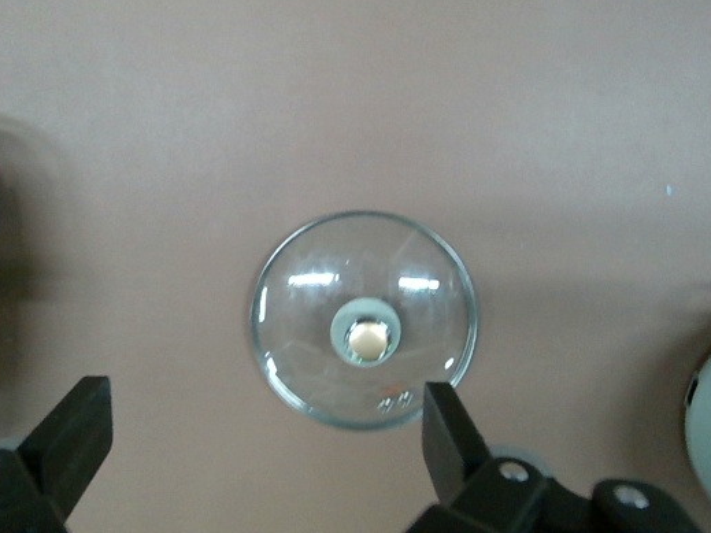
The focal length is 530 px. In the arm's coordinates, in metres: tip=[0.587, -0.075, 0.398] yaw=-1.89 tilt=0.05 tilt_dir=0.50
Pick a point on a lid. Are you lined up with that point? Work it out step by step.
Lid: at (366, 306)
Going straight down, the gripper lands at: (308, 249)
Offset right in the image ≈ 0.058 m
Offset up in the image ≈ -0.054 m
Image right, in the arm's axes = (cos(yaw), sin(yaw)) = (cos(-1.89), sin(-1.89)) = (-0.314, -0.949)
Image up, in the arm's axes = (-sin(yaw), cos(yaw)) = (0.949, -0.314)
Move = offset right × image right + offset up × image up = 0.058 × (-0.314, -0.949) + (-0.054) × (0.949, -0.314) = (-0.069, -0.038) m
New position = tip + move = (0.587, -0.075) + (-0.069, -0.038) = (0.518, -0.113) m
Distance to move = √((-0.069)² + (-0.038)²) = 0.079 m
Lined up (within 0.02 m)? 0.079 ≥ 0.02, so no
